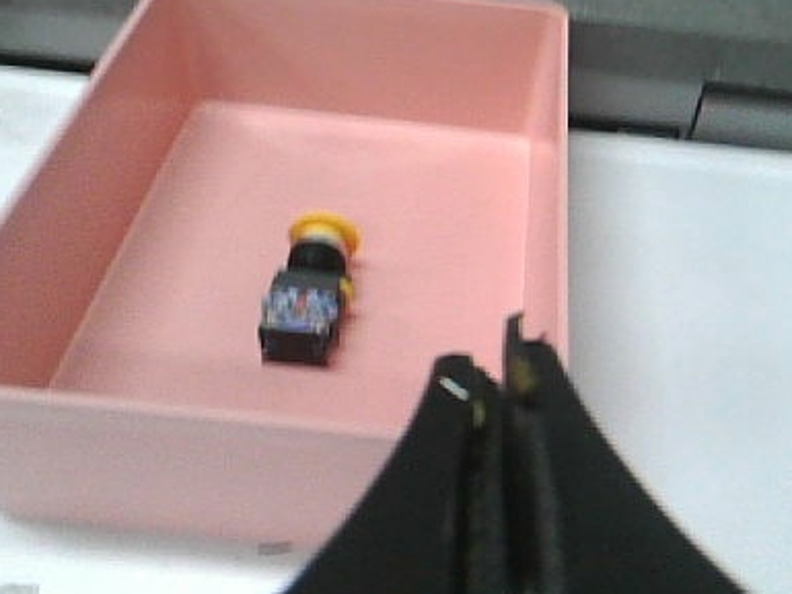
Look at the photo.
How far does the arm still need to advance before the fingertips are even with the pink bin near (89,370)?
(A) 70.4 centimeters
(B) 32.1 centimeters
(B) 32.1 centimeters
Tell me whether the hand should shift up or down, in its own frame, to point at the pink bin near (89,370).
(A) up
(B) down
(B) down
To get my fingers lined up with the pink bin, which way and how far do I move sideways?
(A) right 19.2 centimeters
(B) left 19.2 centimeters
(B) left 19.2 centimeters
